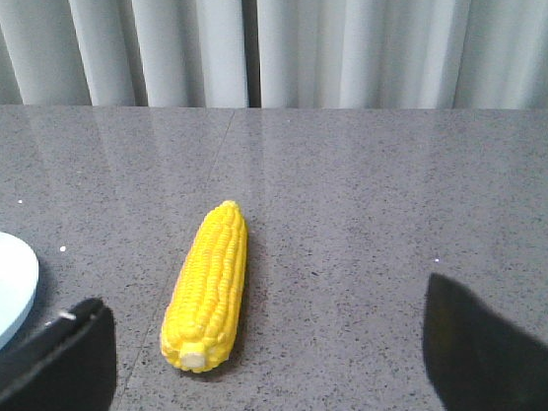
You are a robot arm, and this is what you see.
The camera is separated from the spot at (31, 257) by 401 millimeters.
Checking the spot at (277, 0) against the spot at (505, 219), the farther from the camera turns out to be the spot at (277, 0).
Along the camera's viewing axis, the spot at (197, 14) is 667 millimeters out.
